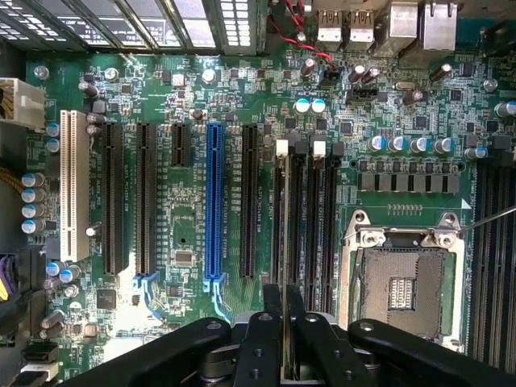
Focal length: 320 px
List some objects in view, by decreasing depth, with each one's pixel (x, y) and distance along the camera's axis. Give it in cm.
- green computer motherboard: [404, 135]; 19.2 cm
- white plastic connector: [52, 369]; 19.2 cm
- white plastic connector: [74, 181]; 17.7 cm
- white plastic connector: [281, 146]; 17.4 cm
- white plastic connector: [318, 147]; 17.2 cm
- white plastic connector: [22, 103]; 16.9 cm

